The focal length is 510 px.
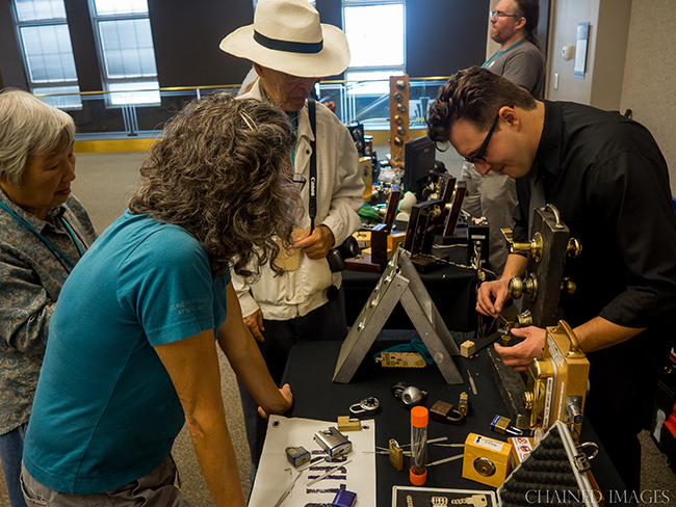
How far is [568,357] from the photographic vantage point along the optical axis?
956mm

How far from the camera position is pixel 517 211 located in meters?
1.84

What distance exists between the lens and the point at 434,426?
1.30 meters

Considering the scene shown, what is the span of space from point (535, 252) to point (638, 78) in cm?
319

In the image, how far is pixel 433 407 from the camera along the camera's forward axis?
1330 millimetres

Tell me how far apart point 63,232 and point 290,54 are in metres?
0.89

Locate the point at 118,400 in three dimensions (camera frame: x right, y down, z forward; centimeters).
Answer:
(-41, 27, 96)

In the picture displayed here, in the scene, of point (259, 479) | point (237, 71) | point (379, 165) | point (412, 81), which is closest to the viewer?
point (259, 479)

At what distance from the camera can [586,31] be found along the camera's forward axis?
14.2 feet

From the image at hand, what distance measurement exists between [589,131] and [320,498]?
1.14 meters

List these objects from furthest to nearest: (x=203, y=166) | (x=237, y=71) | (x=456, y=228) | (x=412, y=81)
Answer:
1. (x=237, y=71)
2. (x=412, y=81)
3. (x=456, y=228)
4. (x=203, y=166)

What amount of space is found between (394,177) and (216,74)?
25.4ft

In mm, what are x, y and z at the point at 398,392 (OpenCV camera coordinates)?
(169, 386, 1423)

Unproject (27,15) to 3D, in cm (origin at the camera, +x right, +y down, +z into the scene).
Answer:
(-678, -521, 1117)

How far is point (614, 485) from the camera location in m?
1.09

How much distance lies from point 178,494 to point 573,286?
1021 millimetres

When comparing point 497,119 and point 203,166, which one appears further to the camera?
point 497,119

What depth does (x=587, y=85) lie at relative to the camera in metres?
4.25

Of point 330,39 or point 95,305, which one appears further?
point 330,39

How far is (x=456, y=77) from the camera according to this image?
156cm

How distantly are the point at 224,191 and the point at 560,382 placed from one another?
0.72 meters

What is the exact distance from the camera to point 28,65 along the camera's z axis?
11.5m

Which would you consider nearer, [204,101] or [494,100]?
[204,101]
